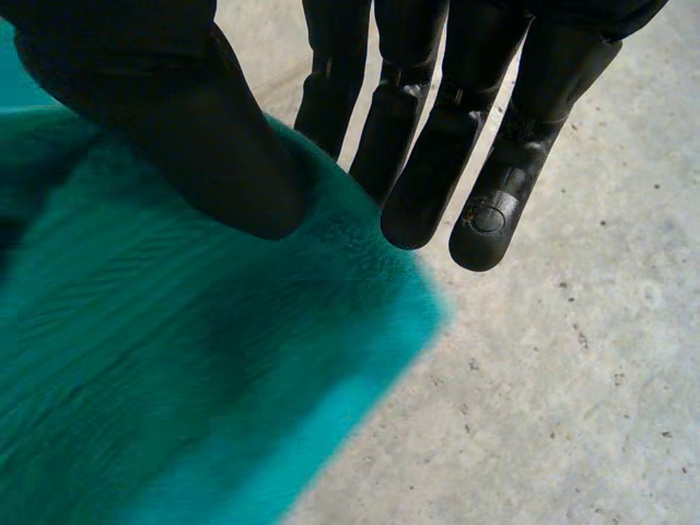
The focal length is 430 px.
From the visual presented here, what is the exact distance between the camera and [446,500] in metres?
0.523

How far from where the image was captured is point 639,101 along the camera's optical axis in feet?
2.417

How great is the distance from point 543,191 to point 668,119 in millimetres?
305

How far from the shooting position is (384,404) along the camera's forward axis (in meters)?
0.534

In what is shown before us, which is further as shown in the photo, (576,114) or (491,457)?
(576,114)

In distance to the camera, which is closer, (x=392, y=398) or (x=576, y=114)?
(x=392, y=398)

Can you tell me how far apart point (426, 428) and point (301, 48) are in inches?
21.60

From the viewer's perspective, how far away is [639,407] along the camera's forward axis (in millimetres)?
604

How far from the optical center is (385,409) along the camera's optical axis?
20.98 inches

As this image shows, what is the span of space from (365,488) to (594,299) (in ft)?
1.380

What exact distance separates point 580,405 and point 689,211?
384 mm

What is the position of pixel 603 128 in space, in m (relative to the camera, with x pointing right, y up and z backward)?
(0.425, 0.216, -0.706)

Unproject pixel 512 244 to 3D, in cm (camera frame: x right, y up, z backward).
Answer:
(24.1, 2.1, -62.4)

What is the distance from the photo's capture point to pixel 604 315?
62.7 centimetres

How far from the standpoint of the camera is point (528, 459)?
1.822 feet

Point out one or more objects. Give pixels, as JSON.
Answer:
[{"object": "towel", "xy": [164, 383]}]

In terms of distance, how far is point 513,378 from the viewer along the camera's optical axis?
0.577 metres
